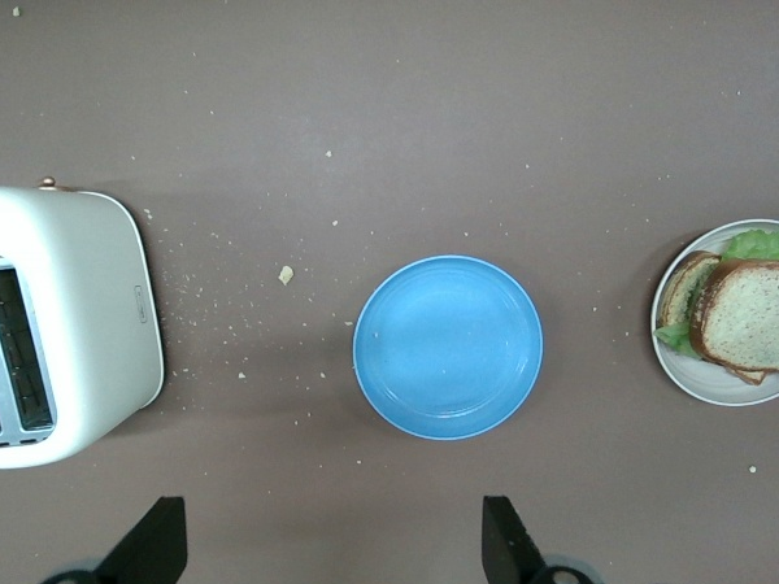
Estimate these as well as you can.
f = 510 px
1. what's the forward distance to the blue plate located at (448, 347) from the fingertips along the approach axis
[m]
0.382
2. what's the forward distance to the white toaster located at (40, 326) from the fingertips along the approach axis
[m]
0.216
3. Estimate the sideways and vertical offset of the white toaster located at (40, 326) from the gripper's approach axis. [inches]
9.3 to the left and 1.4 up
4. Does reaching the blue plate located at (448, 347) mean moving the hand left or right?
right
